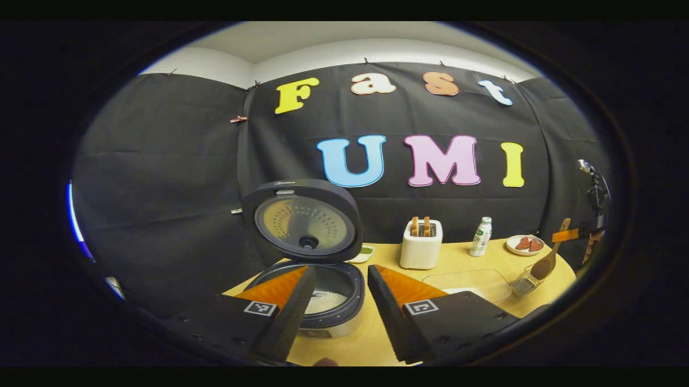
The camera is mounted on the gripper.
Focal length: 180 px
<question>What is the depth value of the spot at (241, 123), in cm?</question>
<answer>91.7</answer>
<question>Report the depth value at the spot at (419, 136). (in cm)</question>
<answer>73.6</answer>
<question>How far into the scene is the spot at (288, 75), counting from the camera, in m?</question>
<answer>0.827</answer>
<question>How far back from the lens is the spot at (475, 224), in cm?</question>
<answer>68.3</answer>
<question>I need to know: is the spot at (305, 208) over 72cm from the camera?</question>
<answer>No</answer>
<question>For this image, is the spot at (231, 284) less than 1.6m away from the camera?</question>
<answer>Yes</answer>
